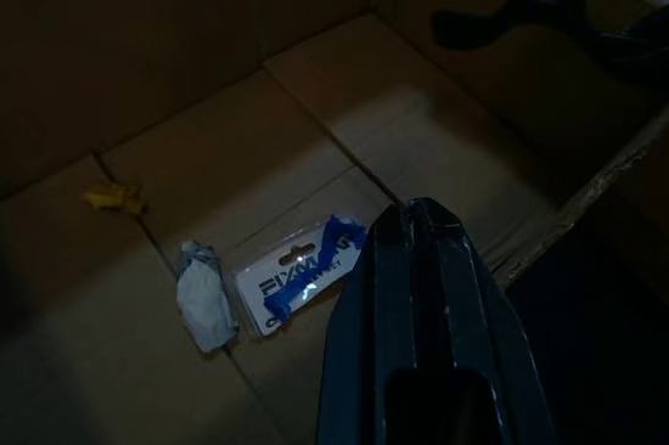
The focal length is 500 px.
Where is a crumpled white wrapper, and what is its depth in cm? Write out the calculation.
Position in the image: (203, 294)
Edge pixels: (186, 242), (218, 349)
Size in pixels = sqrt((218 - 186)^2 + (349 - 242)^2) = 112 px
Real size: about 7.8 cm
Distance = focal length * real size / size in pixels = 500 * 7.8 / 112 = 34.8 cm
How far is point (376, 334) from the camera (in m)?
0.070
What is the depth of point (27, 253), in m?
0.336
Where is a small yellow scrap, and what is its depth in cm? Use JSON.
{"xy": [113, 196], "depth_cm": 35.1}
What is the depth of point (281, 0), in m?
0.409
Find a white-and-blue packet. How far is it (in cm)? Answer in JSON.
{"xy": [301, 271], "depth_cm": 34.8}
